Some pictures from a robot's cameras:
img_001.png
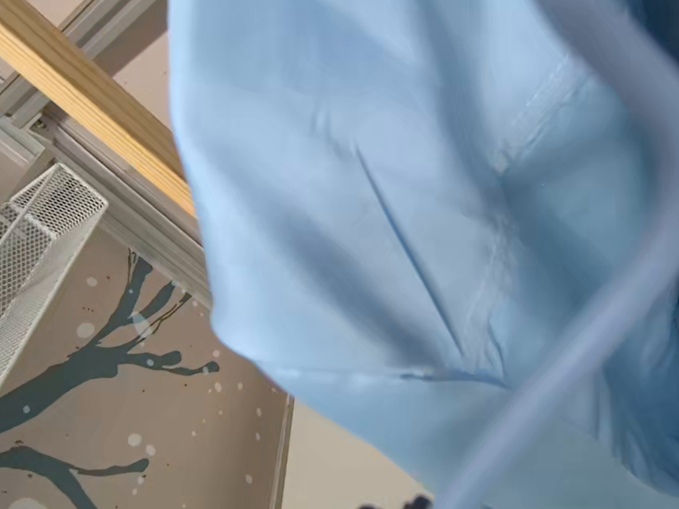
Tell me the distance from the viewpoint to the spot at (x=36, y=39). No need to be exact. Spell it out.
Twenty-two centimetres.

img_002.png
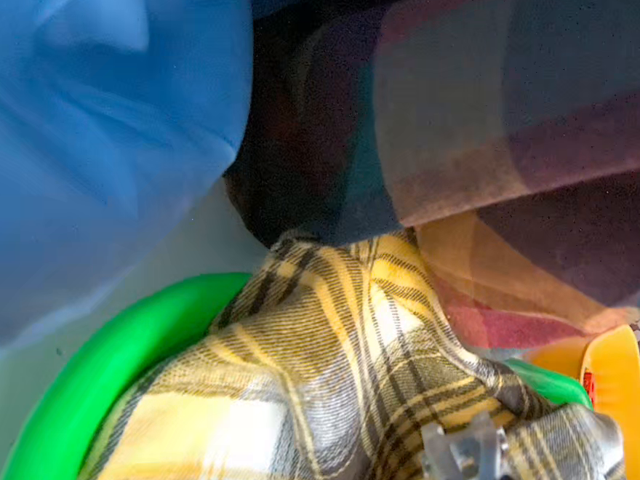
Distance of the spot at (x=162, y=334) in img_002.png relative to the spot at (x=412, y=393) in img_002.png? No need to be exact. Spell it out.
Ten centimetres.

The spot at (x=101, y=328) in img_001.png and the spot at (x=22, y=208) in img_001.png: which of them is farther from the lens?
The spot at (x=101, y=328) in img_001.png.

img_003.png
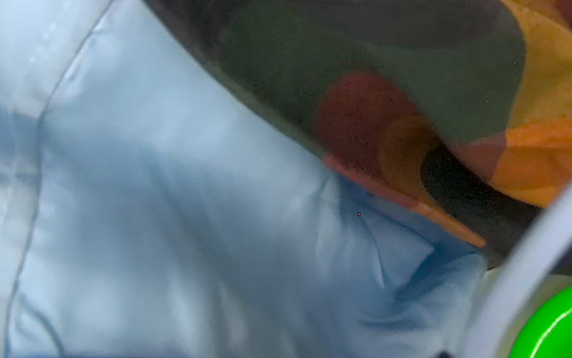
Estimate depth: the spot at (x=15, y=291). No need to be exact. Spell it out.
Twelve centimetres.

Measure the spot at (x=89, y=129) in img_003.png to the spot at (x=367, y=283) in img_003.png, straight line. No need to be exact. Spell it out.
Sixteen centimetres.

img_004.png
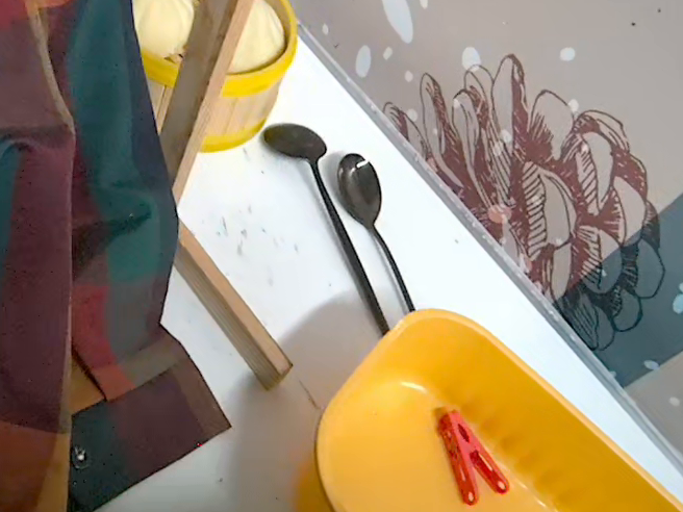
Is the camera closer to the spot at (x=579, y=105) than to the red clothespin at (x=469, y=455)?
No.

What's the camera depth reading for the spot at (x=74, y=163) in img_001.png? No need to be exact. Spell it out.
Sixty centimetres.

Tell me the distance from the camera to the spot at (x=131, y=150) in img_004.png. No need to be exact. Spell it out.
Thirty-nine centimetres.

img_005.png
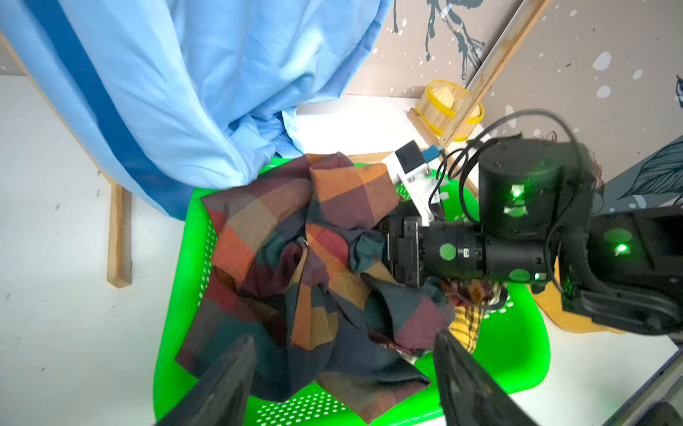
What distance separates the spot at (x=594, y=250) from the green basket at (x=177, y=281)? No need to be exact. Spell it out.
Thirty-four centimetres.

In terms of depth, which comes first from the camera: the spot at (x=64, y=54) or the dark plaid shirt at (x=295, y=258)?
The spot at (x=64, y=54).

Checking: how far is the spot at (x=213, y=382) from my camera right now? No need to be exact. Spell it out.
Seven centimetres.

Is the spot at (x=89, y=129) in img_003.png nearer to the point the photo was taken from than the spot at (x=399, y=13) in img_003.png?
No.

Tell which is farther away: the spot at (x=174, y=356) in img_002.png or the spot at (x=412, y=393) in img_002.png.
The spot at (x=412, y=393) in img_002.png.

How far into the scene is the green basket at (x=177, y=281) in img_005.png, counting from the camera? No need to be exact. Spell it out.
Twenty centimetres.

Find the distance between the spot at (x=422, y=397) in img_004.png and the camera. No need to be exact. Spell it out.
Forty-eight centimetres.

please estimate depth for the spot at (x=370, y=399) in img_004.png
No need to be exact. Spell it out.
Forty-six centimetres.

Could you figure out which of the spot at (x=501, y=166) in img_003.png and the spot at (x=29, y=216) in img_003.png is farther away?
The spot at (x=501, y=166) in img_003.png.

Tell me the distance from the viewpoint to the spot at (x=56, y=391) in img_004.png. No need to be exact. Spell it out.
Thirty centimetres.

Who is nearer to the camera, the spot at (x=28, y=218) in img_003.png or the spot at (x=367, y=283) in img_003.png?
The spot at (x=28, y=218) in img_003.png.

